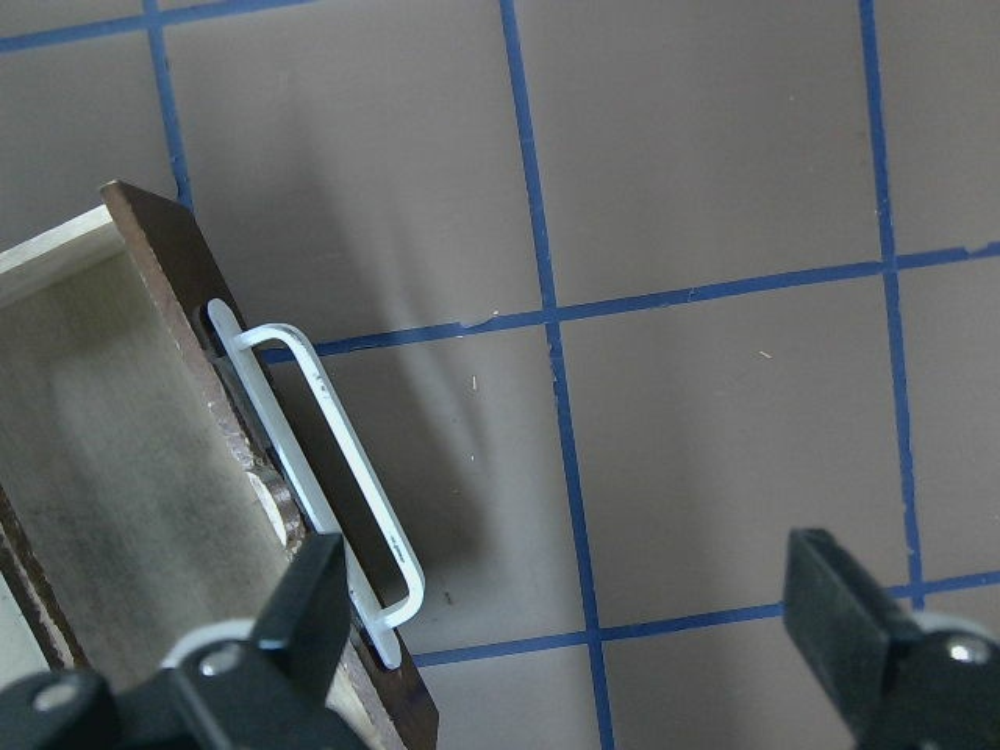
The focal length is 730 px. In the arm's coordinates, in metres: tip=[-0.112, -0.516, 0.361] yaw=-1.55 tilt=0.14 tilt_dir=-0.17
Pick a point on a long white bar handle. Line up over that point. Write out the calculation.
Long white bar handle: at (380, 621)
Where the gripper would land: (528, 392)
Offset right in the image ≈ -0.078 m
Offset up in the image ≈ -0.098 m
Image right, in the arm's axes = (cos(yaw), sin(yaw)) = (cos(-1.55), sin(-1.55)) = (0.021, -1.000)
Image up, in the arm's axes = (-sin(yaw), cos(yaw)) = (1.000, 0.021)
Move = offset right * image right + offset up * image up = -0.078 * (0.021, -1.000) + (-0.098) * (1.000, 0.021) = (-0.100, 0.076) m
Goal = tip + move = (-0.112, -0.516) + (-0.100, 0.076) = (-0.212, -0.440) m
Distance to move = sqrt((-0.100)^2 + 0.076^2) = 0.126 m
Lined up before moving (within 0.02 m)? 0.126 >= 0.02, so no
